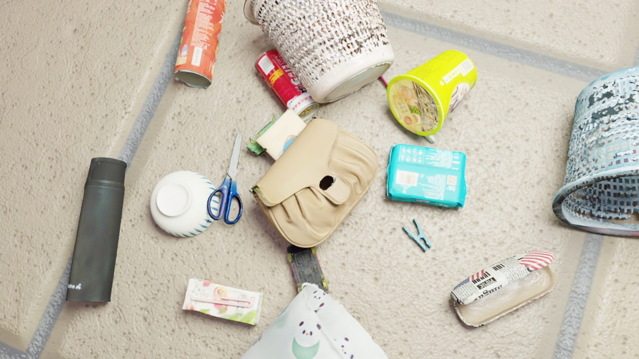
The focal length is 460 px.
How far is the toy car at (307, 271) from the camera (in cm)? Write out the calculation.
Endpoints: (288, 246), (328, 291)
Physical size ≈ 9.8 cm
Apparent size = √((328 − 288)² + (291 − 246)²) = 60 px
Depth = focal length × physical size ÷ apparent size = 460 × 9.8 ÷ 60 = 75.1 cm
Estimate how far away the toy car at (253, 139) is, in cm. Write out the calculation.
Endpoints: (276, 114), (257, 155)
Physical size ≈ 8.0 cm
Apparent size = √((276 − 257)² + (155 − 114)²) = 45 px
Depth = focal length × physical size ÷ apparent size = 460 × 8.0 ÷ 45 = 81.8 cm
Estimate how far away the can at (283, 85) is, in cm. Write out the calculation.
Endpoints: (261, 54), (311, 117)
Physical size ≈ 14.3 cm
Apparent size = √((311 − 261)² + (117 − 54)²) = 80 px
Depth = focal length × physical size ÷ apparent size = 460 × 14.3 ÷ 80 = 82.2 cm
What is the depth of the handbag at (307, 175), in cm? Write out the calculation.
Endpoints: (360, 139), (278, 233)
Physical size ≈ 20.0 cm
Apparent size = √((360 − 278)² + (233 − 139)²) = 125 px
Depth = focal length × physical size ÷ apparent size = 460 × 20.0 ÷ 125 = 73.6 cm
